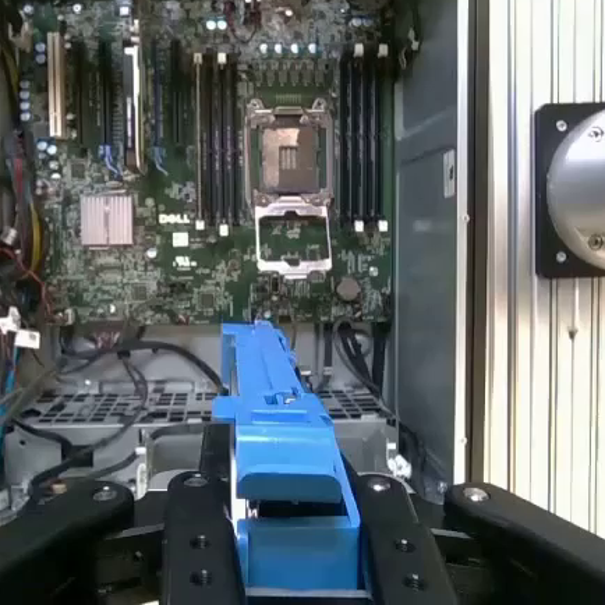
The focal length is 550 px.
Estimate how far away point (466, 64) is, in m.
0.342
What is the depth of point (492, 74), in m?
0.339
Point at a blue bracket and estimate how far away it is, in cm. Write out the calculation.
Location: (289, 462)
Edges: (235, 466), (338, 447)
Apparent size = √((338 - 235)² + (466 - 447)²) = 105 px
Actual size ≈ 2.1 cm
Depth = focal length · actual size / apparent size = 550 · 2.1 / 105 = 11.0 cm
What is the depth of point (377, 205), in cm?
48.8
